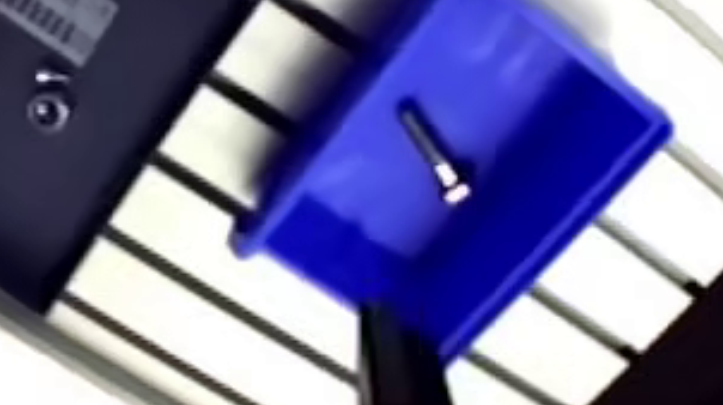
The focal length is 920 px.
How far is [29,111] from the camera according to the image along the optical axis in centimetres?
39.8

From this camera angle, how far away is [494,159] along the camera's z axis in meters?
0.422

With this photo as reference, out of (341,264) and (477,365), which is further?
(477,365)

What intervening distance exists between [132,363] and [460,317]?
19.9cm

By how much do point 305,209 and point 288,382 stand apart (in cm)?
11.1

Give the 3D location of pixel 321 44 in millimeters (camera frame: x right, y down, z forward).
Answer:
(-17, -69, 400)

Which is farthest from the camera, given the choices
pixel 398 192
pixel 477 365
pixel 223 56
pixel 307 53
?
pixel 477 365

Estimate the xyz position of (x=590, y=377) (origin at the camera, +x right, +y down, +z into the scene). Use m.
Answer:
(0.123, 0.093, 0.474)

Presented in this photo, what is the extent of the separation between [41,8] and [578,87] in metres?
0.243

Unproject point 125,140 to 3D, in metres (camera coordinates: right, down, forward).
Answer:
(-0.110, -0.029, 0.418)

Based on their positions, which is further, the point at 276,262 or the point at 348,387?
the point at 348,387

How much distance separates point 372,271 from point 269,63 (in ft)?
0.352

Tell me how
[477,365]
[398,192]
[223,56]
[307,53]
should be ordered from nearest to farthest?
[223,56]
[307,53]
[398,192]
[477,365]

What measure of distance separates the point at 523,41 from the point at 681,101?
0.080 m

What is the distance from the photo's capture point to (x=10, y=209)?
43.7 centimetres

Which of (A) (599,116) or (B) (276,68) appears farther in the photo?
(B) (276,68)

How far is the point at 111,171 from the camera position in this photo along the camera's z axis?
1.397 feet

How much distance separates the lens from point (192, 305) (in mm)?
465

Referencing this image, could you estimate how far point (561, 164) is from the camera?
0.385 m

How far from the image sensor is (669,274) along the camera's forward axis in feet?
1.475

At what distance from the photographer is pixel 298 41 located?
0.400m

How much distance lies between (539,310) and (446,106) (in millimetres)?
119

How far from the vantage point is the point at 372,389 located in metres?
0.137
